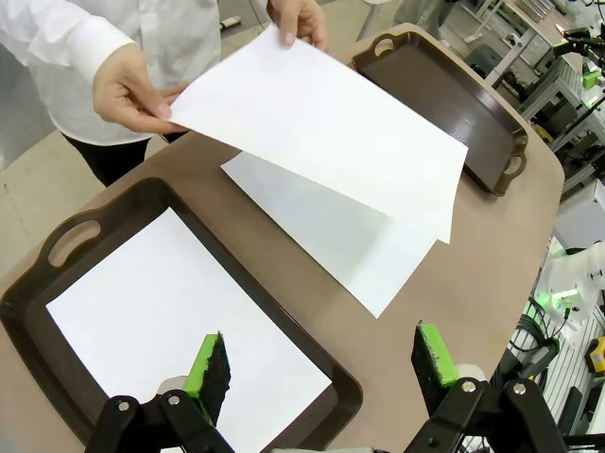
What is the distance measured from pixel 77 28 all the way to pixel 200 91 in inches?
6.63

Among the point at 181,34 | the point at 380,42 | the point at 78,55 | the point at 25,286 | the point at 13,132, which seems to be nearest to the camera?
the point at 78,55

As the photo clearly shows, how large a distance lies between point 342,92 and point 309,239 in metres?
0.196

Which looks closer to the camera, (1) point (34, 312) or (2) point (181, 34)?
(1) point (34, 312)

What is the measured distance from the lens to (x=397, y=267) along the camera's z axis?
477 millimetres

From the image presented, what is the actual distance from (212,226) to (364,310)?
0.746 feet

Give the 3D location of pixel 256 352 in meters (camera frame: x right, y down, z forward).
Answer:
(-0.052, 0.144, 0.380)

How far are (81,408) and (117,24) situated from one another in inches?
19.30

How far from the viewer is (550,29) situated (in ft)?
4.719

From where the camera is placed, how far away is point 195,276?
1.298 feet

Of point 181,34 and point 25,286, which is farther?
point 181,34

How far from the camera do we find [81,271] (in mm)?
359

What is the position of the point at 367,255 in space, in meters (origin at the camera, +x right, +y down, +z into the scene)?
(0.092, 0.036, 0.472)

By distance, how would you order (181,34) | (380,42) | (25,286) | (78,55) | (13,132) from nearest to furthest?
(78,55) < (25,286) < (181,34) < (380,42) < (13,132)

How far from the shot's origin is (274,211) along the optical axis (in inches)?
18.16

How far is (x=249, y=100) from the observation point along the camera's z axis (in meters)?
0.333

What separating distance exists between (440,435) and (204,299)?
35.3cm

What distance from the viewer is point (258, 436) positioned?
1.121 feet

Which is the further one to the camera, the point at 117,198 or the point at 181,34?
the point at 181,34

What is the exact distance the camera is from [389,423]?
0.386 metres

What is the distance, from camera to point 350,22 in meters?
2.217

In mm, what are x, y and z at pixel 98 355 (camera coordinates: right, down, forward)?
(-233, 145, 327)

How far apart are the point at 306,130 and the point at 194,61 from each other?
0.358m
